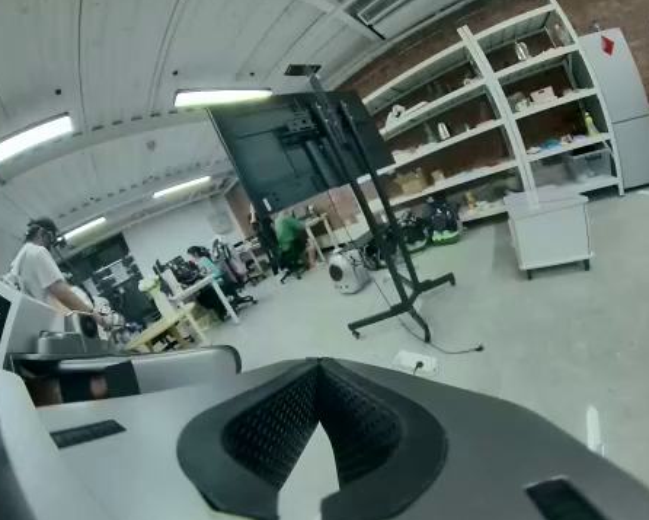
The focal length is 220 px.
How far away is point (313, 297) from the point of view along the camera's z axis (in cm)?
258.6

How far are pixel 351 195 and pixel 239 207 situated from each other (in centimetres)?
255.0

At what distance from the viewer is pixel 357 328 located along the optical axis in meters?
1.509

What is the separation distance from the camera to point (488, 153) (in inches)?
88.40

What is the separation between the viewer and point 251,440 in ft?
0.219

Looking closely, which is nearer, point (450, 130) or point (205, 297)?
point (450, 130)

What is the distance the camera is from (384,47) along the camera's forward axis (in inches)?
85.90

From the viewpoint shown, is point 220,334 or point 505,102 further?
point 220,334

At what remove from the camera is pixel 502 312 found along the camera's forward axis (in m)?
1.058

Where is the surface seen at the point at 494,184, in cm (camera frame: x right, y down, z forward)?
(217.8, -94.4, 233.5)

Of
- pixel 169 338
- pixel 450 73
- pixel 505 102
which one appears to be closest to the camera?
pixel 505 102

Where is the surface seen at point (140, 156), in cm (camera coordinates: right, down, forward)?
(-279.7, -153.0, 256.6)

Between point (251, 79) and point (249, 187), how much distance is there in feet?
8.202

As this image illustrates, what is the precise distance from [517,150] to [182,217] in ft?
20.027

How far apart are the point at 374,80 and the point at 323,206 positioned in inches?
90.65

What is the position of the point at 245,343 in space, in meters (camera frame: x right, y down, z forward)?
(-0.827, 0.876, 2.188)

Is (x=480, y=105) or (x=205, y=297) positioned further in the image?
(x=205, y=297)

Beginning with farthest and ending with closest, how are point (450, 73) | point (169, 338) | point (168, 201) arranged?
1. point (168, 201)
2. point (169, 338)
3. point (450, 73)

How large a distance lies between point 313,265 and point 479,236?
8.417 feet

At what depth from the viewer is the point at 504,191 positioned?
220.8 centimetres

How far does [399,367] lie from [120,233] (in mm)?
6068

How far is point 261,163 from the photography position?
1069 mm

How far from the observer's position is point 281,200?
1.078m
